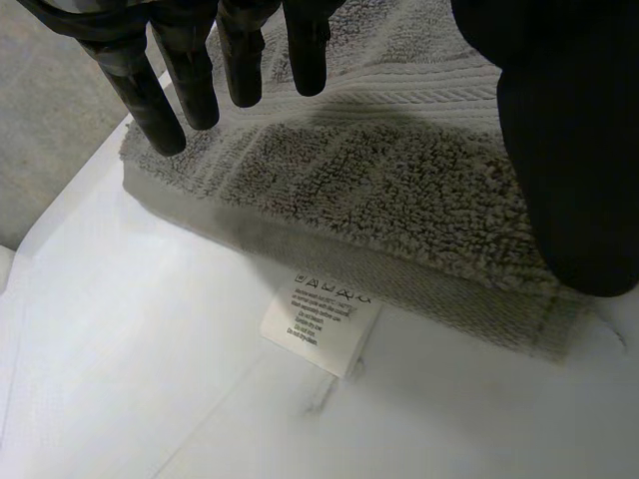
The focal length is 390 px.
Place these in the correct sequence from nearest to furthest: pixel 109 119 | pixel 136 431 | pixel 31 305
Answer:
pixel 136 431 < pixel 31 305 < pixel 109 119

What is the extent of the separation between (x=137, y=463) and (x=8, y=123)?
52.9cm

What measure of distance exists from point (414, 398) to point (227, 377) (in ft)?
0.286

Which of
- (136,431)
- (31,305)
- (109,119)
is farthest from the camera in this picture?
(109,119)

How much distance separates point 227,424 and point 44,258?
40.2 cm

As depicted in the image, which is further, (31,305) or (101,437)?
(31,305)

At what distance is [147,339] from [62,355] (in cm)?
10.9

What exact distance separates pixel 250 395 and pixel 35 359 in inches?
10.00

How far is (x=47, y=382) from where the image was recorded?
27.5 cm

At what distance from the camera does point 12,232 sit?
1.849 ft

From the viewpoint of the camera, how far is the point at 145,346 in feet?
0.725

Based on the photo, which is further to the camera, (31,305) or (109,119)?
(109,119)

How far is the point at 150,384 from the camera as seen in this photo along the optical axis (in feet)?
0.658

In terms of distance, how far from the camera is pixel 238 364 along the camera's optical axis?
16.7cm

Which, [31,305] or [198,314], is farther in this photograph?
[31,305]

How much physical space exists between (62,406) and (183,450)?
0.134m

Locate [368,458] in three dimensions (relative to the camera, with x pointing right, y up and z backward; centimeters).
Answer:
(1.4, -6.3, -11.4)

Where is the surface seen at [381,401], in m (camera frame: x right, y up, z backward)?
(0.019, -0.049, -0.120)

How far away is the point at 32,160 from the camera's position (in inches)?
21.15

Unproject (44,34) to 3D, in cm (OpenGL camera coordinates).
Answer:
(-34.3, 26.0, -48.4)

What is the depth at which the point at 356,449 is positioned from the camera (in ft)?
0.387

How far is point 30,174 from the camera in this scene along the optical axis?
1.784 ft

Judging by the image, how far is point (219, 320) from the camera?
189 millimetres
